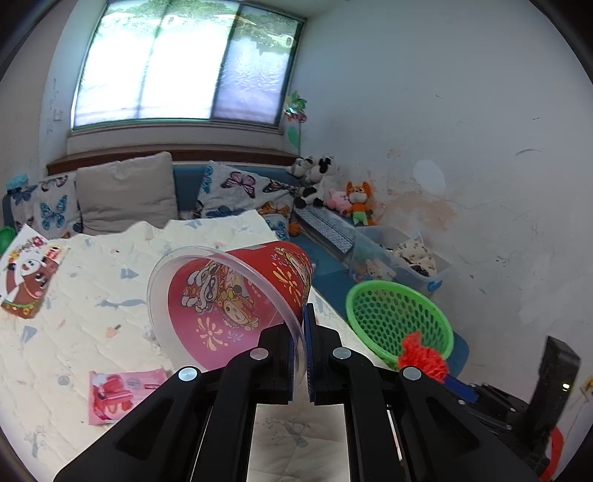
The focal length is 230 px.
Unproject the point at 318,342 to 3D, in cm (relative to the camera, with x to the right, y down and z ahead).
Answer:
(0.9, 3.6, 8.6)

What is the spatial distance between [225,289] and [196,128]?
198.5cm

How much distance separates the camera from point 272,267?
0.11 meters

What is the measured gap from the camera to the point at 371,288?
0.54 metres

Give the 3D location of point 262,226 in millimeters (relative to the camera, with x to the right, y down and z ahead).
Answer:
(-97, -75, 659)

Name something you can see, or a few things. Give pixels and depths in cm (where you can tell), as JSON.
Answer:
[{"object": "big window", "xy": [185, 62]}, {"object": "red cup", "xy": [237, 296], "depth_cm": 14.6}]

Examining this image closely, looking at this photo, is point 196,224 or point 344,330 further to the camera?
point 196,224

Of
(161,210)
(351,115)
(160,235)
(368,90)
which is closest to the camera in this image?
(160,235)

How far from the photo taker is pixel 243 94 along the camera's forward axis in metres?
1.71

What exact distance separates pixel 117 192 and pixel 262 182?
33.71 inches

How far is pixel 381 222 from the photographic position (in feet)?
4.06

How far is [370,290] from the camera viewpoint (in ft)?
1.77

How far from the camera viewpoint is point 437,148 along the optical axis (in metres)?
0.87

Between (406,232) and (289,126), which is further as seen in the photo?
(289,126)

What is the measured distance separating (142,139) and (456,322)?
2.45 meters

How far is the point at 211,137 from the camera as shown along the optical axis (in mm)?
1714

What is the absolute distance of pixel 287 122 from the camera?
182.1 cm

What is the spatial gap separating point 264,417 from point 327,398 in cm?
23.1
